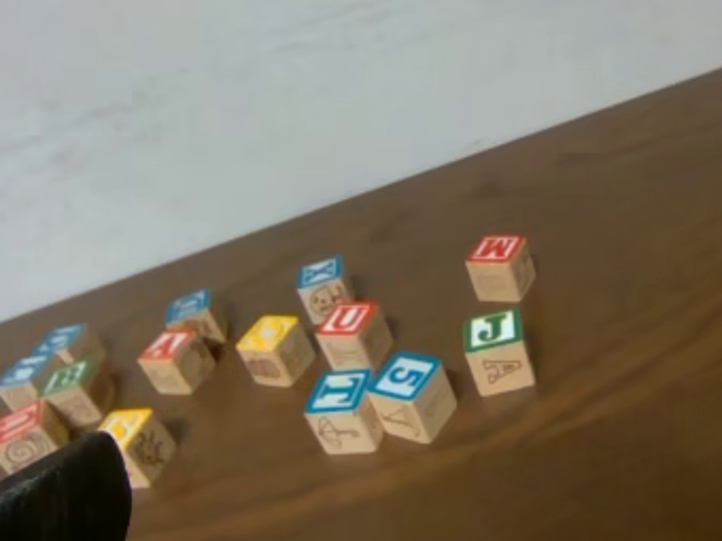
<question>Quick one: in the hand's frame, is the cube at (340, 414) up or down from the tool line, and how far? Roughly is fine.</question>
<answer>down 14 cm</answer>
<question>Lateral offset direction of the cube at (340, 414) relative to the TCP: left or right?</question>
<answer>left</answer>
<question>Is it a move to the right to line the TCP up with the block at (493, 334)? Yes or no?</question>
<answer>yes</answer>
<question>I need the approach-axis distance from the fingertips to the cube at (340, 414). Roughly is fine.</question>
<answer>approximately 20 cm</answer>
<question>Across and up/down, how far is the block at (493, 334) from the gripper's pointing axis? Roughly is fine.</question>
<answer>right 1 cm, down 12 cm</answer>
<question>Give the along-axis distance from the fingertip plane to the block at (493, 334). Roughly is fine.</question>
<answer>approximately 23 cm</answer>
